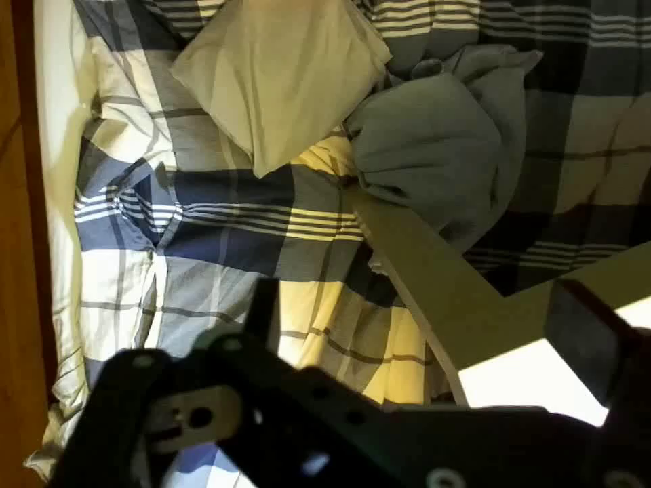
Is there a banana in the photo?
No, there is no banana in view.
What's the z-distance of point column 620, row 398 from the camera (cm)? Roughly is fine. Leave out the unit.
9
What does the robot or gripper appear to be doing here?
It seems to be handling or tidying cloth items on a plaid-covered surface, though the exact task isn't clear.
Range to the point at column 500, row 325 (cm)? Roughly is fine. Leave out the unit.
29
What distance is there between the point at column 500, row 325 and point column 620, row 398 (cm)? Roughly is fine. Leave out the unit.
20
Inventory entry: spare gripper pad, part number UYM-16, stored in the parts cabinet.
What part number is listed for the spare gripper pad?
The part number listed is UYM-16.
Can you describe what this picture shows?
A dark gripper is seen above plaid fabric in blue, white and yellowish tones, with a pale cloth, a bunched grey cloth and a flat, light-coloured angular frame or board lying on it.
Who's farther from the camera here, point column 302, row 352 or point column 186, row 394?
point column 302, row 352
